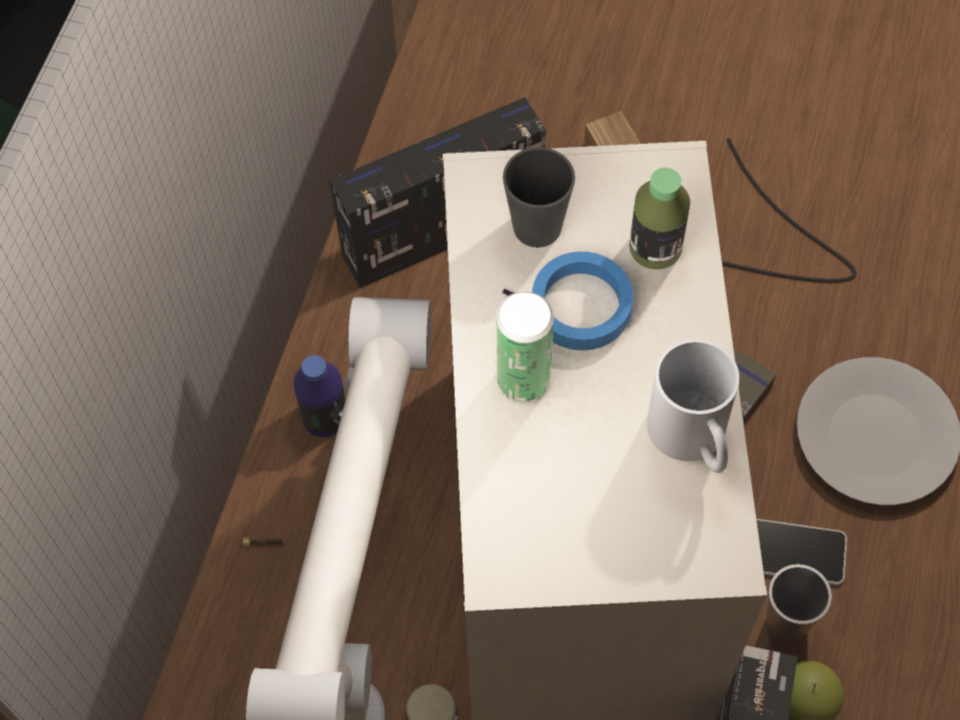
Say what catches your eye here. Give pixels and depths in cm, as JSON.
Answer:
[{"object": "cup", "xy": [796, 602], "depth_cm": 206.6}, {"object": "plate", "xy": [879, 430], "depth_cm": 218.5}]

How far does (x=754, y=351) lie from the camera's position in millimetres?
2245

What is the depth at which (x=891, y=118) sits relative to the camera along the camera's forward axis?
7.919 feet

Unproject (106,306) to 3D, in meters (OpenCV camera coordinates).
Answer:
(-0.457, -0.065, 2.053)

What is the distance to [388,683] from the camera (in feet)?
6.705

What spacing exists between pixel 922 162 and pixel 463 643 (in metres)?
0.955

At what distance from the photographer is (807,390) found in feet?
7.186

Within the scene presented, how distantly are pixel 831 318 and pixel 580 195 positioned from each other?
63.6cm

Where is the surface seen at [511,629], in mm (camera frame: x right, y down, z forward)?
(30, 258, 1610)

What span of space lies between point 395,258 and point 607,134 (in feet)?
1.144

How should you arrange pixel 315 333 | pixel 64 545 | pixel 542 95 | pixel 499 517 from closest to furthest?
1. pixel 499 517
2. pixel 64 545
3. pixel 315 333
4. pixel 542 95

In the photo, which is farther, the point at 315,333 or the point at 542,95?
the point at 542,95

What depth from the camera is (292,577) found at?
2108mm

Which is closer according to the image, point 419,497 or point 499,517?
point 499,517

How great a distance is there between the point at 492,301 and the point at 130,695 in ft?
3.767

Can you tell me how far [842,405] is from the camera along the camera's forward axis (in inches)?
86.68

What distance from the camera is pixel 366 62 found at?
9.856 feet

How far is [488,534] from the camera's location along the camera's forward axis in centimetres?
158.9
